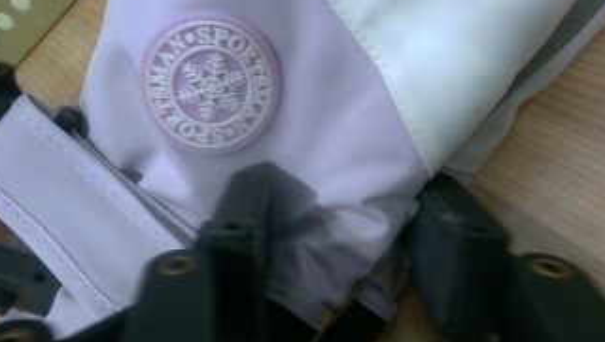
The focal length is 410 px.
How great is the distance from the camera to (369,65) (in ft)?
0.30

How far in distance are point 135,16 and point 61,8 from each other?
0.20 metres

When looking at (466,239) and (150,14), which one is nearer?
(466,239)

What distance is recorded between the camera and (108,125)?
0.10 m

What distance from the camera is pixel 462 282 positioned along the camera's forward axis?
73 mm

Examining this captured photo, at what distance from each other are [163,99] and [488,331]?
83 mm

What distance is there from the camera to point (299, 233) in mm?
93

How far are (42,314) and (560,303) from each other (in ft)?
0.36

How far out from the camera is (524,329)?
6.1 centimetres

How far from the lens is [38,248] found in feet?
0.29

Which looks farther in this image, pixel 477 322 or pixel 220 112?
pixel 220 112

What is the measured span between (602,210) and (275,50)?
90mm

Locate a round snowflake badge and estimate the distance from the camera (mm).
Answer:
[212,84], 94 mm

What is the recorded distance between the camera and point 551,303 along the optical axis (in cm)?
5.9

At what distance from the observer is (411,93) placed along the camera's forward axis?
8.9 cm

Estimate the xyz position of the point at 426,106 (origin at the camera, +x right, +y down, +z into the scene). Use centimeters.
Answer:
(2.6, -1.4, 8.8)

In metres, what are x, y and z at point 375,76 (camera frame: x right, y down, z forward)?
(0.016, -0.021, 0.091)

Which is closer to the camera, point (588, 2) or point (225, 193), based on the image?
point (225, 193)
